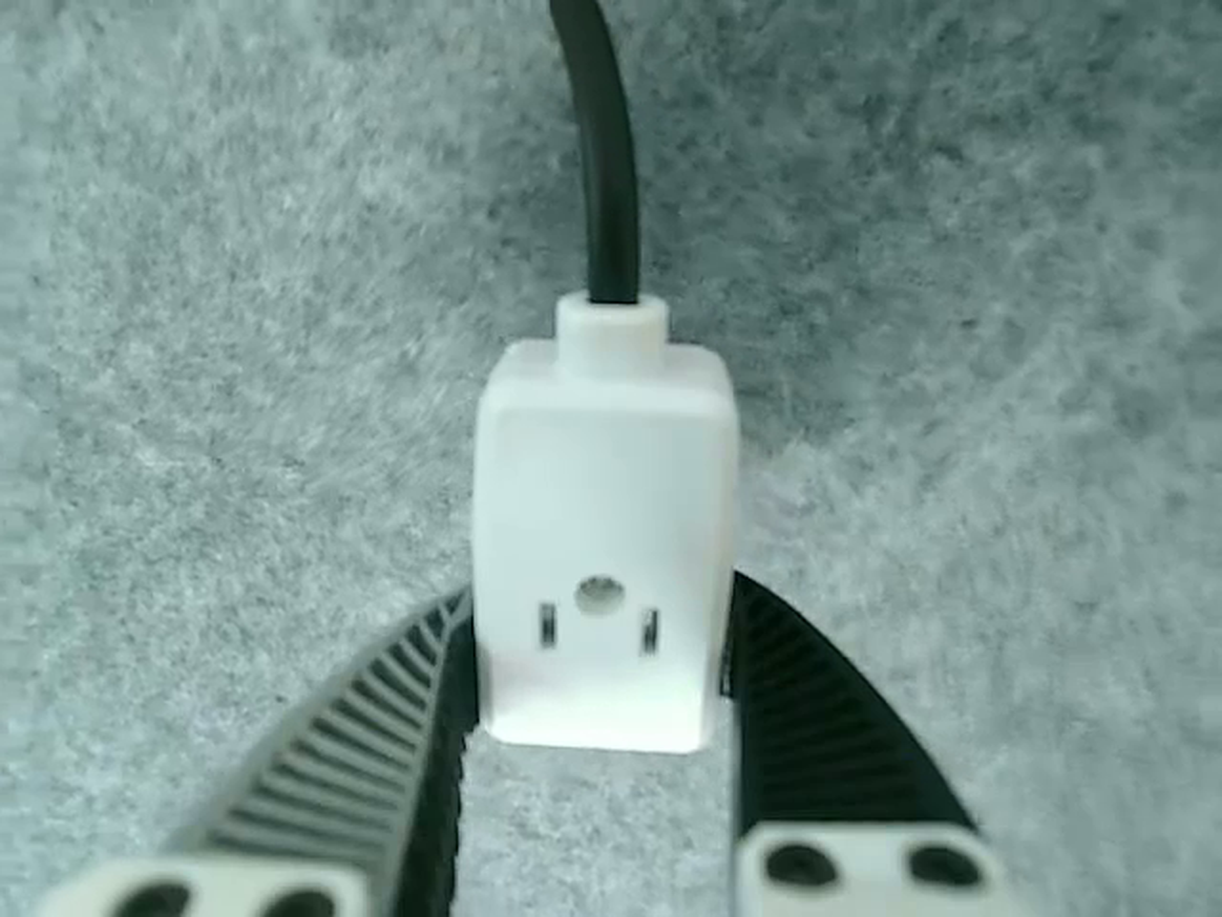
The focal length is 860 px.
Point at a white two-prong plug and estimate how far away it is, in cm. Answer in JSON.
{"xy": [608, 421], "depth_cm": 10.1}
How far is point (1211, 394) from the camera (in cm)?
13.9
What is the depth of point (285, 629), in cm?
18.6
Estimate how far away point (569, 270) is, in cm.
15.0
